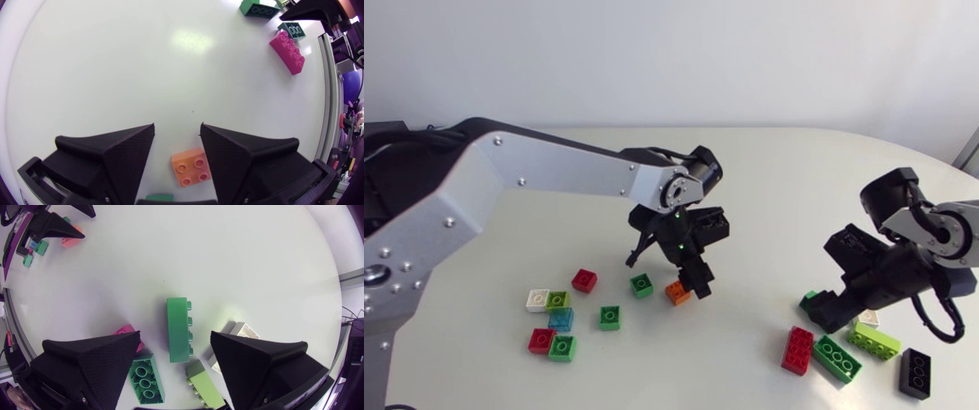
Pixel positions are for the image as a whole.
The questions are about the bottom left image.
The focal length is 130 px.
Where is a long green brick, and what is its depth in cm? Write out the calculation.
Location: (179, 328)
Edge pixels: (168, 330), (189, 329)
Span in pixels = sqrt((189 - 168)**2 + (330 - 329)**2) = 21 px
Real span ~ 1.9 cm
Distance from the camera = focal length * real span / span in pixels = 130 * 1.9 / 21 = 11.8 cm
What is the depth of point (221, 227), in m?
0.164
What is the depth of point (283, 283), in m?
0.160
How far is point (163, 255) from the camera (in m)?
0.157
